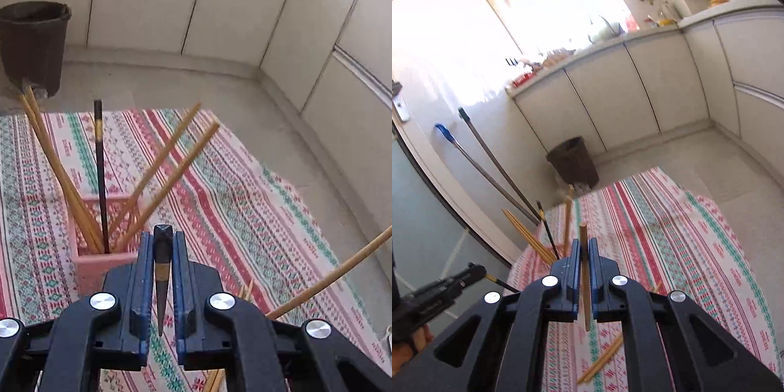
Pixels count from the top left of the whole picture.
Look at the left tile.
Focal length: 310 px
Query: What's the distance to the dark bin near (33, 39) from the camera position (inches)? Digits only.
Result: 28.4
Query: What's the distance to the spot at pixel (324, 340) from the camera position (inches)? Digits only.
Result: 2.7
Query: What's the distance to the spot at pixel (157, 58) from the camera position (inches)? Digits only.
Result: 47.6
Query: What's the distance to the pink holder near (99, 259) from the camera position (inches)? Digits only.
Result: 10.2
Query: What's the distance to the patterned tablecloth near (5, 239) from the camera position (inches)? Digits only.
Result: 13.1
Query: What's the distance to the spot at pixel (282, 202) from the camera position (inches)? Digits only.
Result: 20.8
